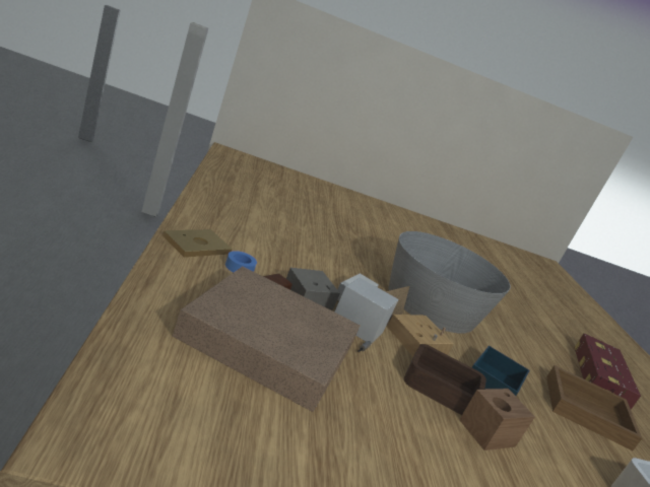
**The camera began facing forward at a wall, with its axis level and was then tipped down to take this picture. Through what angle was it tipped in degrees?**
21

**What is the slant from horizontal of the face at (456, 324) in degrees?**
77

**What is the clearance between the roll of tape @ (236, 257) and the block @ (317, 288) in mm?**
57

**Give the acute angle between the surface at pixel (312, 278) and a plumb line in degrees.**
88

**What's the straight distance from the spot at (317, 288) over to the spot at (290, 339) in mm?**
192

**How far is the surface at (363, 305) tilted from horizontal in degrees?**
90

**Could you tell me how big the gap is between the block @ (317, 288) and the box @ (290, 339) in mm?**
41

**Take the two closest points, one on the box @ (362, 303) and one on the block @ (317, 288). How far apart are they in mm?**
14

